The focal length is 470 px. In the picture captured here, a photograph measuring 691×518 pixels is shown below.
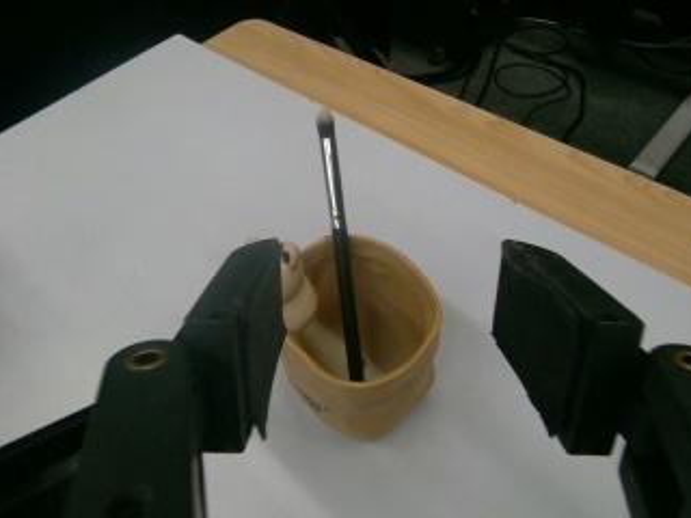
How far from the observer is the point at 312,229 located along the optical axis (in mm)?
328

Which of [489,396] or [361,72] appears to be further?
[361,72]

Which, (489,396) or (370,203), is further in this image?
(370,203)

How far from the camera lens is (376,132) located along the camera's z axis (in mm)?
383

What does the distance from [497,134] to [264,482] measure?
1.062ft

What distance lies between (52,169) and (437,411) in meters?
0.361

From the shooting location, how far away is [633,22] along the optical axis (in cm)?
160.0

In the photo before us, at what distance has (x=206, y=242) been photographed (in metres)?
0.329

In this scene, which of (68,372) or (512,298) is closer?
(512,298)

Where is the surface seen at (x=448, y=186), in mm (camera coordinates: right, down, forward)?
(75, -53, 341)

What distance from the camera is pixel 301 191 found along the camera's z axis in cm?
35.2

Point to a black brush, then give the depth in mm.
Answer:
(337,249), 212 mm

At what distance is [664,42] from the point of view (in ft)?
5.065

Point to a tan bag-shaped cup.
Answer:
[368,342]

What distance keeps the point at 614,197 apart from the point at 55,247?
0.413 meters

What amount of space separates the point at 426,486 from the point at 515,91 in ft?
5.009

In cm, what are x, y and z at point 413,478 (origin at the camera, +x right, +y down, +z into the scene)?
(3.3, 10.7, 22.7)

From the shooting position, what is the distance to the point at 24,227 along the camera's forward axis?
35.2 centimetres

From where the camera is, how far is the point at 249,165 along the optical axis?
373 millimetres
